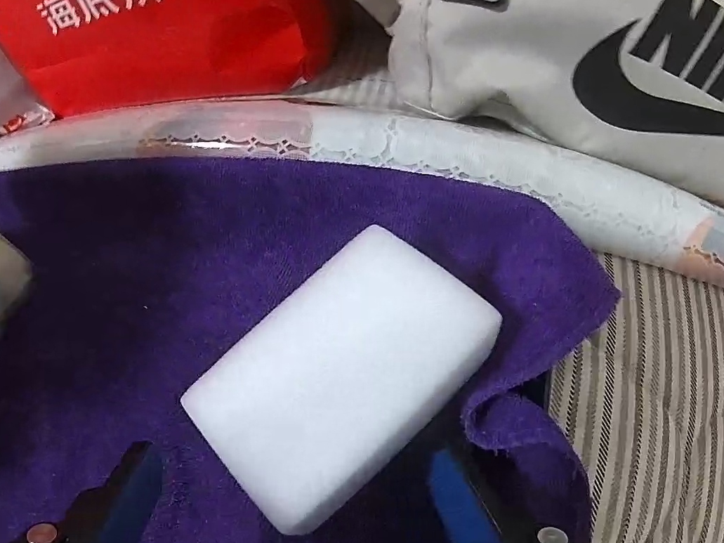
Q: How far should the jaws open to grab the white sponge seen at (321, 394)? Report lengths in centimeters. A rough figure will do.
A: Something like 5 cm.
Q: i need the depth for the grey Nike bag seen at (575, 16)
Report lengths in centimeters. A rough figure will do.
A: Roughly 10 cm from the viewpoint.
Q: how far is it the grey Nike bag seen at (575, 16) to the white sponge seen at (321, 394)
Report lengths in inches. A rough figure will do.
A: I get 7 in.
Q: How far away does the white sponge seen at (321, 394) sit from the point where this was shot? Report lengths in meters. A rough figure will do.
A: Looks like 0.11 m.
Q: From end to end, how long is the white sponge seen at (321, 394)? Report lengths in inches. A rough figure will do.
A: Roughly 3 in at its longest.
